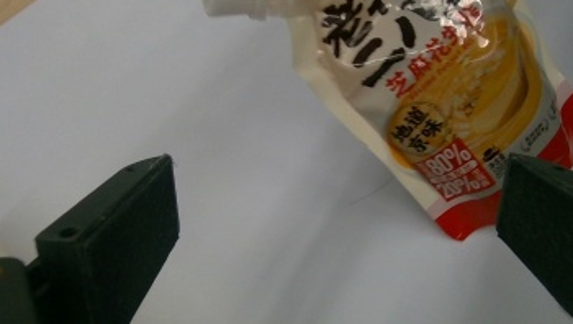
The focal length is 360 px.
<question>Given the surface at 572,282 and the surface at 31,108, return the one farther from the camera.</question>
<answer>the surface at 31,108</answer>
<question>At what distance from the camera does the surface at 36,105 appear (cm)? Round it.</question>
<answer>26 centimetres</answer>
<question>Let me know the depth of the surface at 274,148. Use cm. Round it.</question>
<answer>21 centimetres</answer>
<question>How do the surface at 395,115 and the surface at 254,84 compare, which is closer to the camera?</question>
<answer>the surface at 395,115</answer>
